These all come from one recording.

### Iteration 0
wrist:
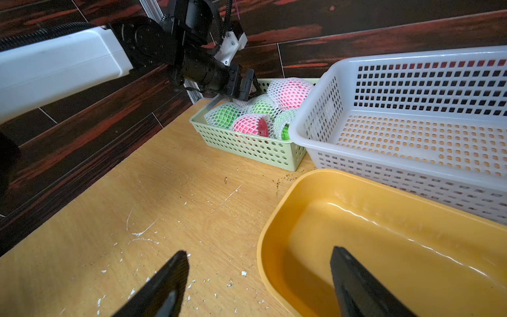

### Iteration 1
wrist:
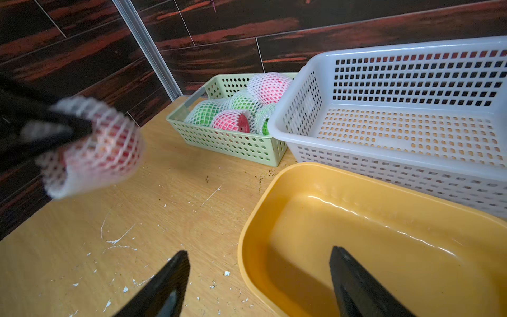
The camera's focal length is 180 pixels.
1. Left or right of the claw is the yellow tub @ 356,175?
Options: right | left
right
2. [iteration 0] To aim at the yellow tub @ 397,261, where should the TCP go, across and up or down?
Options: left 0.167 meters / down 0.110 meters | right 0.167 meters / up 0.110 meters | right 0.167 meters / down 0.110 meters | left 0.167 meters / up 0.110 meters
right 0.167 meters / down 0.110 meters
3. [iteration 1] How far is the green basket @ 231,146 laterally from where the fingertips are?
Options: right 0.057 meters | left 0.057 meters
left 0.057 meters
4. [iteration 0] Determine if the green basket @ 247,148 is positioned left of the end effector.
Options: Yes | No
Yes
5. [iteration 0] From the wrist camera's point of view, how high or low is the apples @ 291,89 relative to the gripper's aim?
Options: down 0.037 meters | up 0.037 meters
up 0.037 meters
